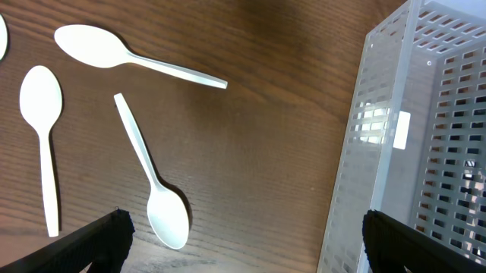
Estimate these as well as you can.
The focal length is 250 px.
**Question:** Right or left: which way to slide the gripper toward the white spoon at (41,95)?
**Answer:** Left, as far as I can tell.

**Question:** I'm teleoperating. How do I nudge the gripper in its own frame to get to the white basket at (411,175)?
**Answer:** Move the gripper 20.5 centimetres right, 10.2 centimetres down and 17.8 centimetres forward.

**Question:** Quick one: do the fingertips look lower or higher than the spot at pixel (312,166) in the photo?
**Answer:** In the photo, the fingertips appear lower than the spot at pixel (312,166).

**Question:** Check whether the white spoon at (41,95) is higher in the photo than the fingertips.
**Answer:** Yes.

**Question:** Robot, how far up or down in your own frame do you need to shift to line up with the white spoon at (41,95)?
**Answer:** Estimate: 0.2 centimetres up.

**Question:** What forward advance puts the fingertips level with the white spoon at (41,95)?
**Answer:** Roughly 16.6 centimetres ahead of the tips.

